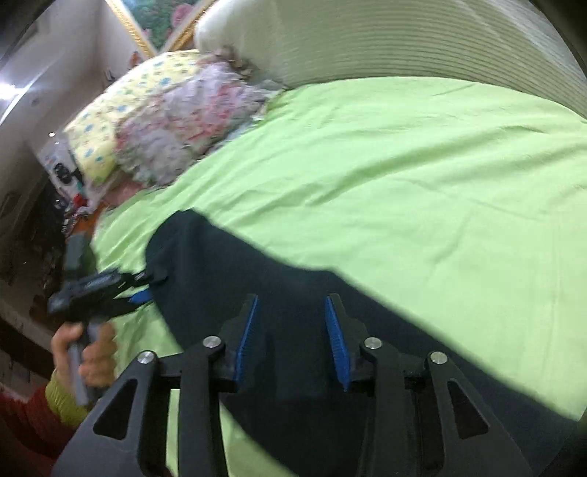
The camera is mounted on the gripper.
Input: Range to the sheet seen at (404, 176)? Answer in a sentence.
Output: The camera is separated from the sheet seen at (404, 176) by 19.9 cm.
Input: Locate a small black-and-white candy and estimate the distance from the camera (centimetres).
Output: This photo doesn't show any small black-and-white candy.
